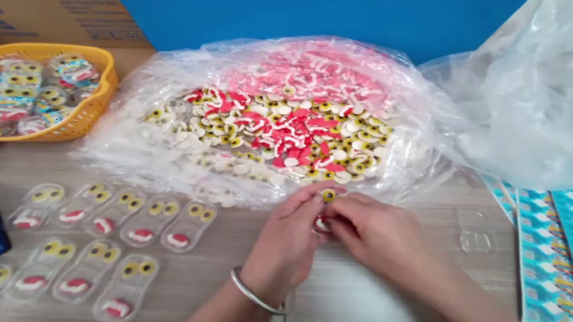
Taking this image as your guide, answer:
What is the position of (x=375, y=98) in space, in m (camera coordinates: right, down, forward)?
(0.141, -0.130, 0.380)

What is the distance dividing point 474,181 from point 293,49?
40.6 centimetres

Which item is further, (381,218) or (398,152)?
(398,152)

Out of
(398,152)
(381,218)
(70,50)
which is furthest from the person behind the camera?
(70,50)

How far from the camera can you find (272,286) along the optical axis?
26.9cm

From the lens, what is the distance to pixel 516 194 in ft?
1.31

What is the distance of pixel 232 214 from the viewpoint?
1.274 feet

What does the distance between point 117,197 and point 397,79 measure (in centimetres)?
48.2

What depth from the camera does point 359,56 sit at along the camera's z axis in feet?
1.26

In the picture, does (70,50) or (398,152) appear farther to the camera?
(70,50)

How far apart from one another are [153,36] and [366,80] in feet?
1.20

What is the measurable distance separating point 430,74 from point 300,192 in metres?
0.36

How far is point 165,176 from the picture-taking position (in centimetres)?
38.6

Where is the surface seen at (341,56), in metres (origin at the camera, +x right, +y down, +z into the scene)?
(0.091, -0.228, 0.382)

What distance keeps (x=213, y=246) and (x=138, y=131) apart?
0.817ft

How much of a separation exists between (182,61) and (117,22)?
231 mm

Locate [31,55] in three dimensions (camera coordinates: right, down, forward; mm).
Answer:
(-444, -244, 426)

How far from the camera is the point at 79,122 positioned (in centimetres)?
39.2

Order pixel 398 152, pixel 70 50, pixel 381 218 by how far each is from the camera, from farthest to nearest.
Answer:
pixel 70 50 → pixel 398 152 → pixel 381 218

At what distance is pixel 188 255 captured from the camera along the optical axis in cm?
38.1

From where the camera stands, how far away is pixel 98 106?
0.41 meters

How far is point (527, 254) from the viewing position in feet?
1.21
